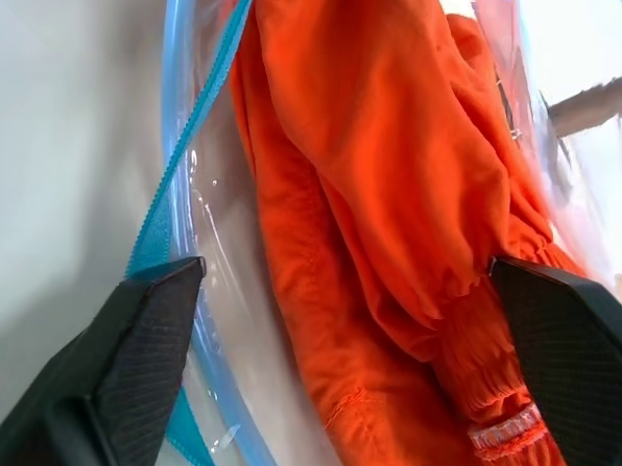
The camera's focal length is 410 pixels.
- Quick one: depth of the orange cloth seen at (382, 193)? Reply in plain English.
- Approximately 4.0 inches.
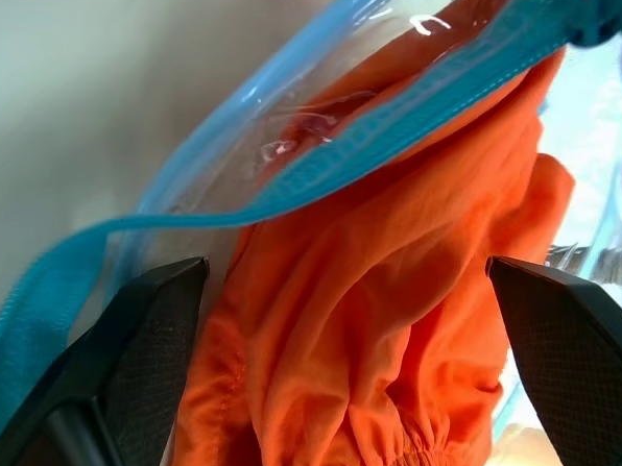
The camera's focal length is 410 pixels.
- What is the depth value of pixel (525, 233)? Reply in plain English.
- It's about 5.0 inches away.
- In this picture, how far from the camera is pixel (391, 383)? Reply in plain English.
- The camera is 4.7 inches from pixel (391, 383).
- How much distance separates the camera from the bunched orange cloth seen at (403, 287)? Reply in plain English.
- The bunched orange cloth seen at (403, 287) sits about 3.8 inches away.
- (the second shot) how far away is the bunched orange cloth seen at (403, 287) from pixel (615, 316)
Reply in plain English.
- Looks like 1.6 inches.
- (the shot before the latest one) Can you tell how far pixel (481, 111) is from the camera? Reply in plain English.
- Somewhere near 4.3 inches.
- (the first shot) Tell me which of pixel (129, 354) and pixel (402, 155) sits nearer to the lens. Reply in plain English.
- Pixel (129, 354).
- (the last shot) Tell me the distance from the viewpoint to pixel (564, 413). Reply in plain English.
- I'd estimate 2.9 inches.
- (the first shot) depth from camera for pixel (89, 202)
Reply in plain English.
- Around 4.3 inches.
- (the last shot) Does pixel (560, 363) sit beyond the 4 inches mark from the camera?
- No.
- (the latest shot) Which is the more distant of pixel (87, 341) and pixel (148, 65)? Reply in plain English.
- Looks like pixel (148, 65).
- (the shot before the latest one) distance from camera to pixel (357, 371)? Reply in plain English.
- Roughly 4.3 inches.
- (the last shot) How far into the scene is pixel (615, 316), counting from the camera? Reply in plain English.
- Depth: 2.6 inches.
